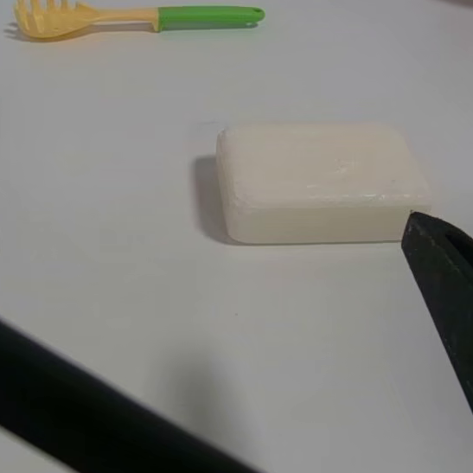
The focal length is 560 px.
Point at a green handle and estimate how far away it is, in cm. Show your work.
Position in the image: (175, 15)
Edges: (159, 18), (264, 14)
Apparent size = sqrt((264 - 159)^2 + (18 - 14)^2) = 105 px
Real size: about 7.4 cm
Distance from the camera = focal length * real size / apparent size = 560 * 7.4 / 105 = 39.5 cm
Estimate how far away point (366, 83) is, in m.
0.342
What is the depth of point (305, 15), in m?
0.413
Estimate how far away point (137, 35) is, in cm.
38.9
